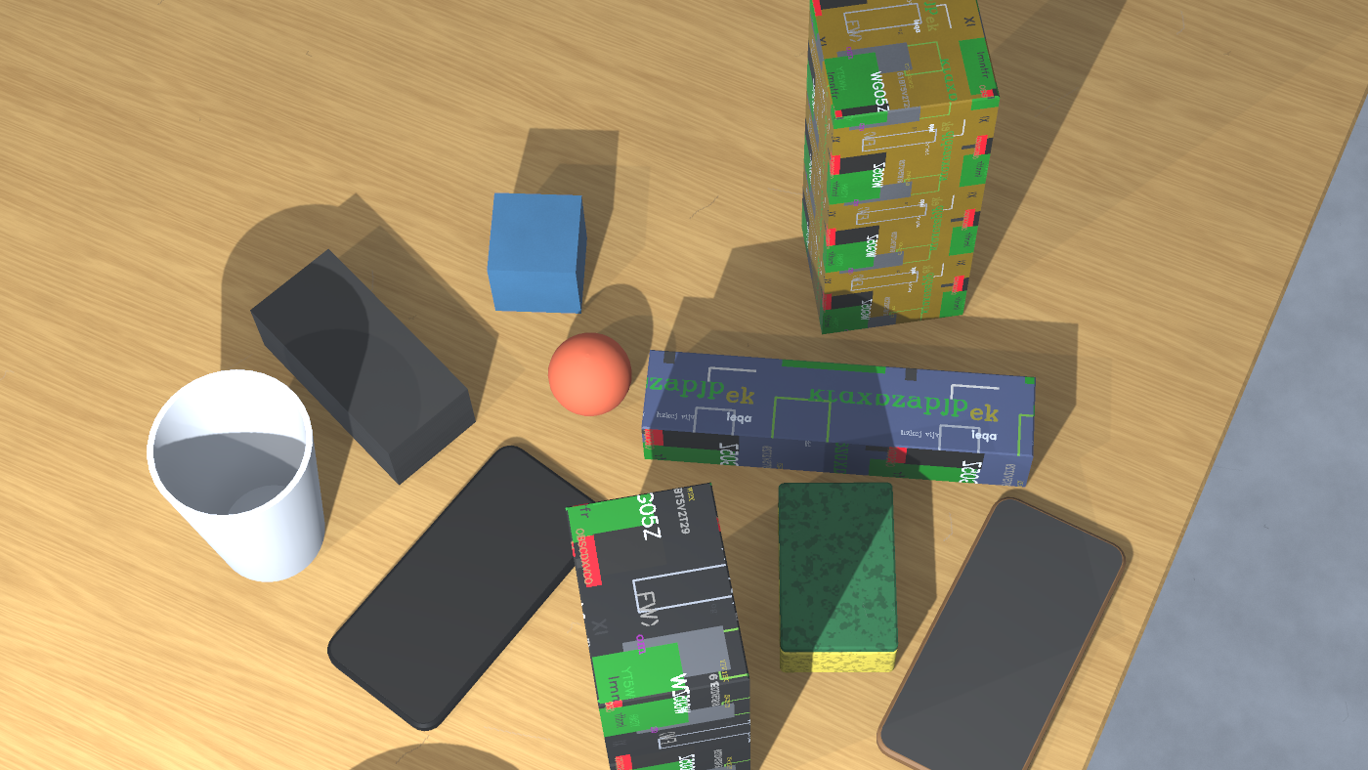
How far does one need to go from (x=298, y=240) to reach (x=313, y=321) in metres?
0.082

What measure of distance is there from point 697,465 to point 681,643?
0.725 ft

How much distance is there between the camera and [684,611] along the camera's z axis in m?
1.032

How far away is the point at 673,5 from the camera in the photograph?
4.451ft

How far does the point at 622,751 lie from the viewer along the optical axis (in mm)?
1078

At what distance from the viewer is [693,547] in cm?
104.4

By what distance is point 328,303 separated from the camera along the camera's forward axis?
1236mm

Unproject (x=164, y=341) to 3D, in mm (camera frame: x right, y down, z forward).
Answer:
(-273, -23, 1274)

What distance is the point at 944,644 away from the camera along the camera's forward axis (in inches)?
46.54

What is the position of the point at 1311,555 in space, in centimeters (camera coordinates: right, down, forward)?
(52.1, 14.2, 201.0)

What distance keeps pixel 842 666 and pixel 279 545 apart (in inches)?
10.96

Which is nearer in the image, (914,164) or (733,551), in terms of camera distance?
(914,164)

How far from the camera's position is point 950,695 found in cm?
117.1

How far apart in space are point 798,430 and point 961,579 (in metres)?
0.109

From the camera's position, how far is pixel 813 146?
117.5cm

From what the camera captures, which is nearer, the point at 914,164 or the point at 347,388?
the point at 914,164

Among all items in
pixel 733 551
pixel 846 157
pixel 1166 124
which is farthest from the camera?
pixel 1166 124
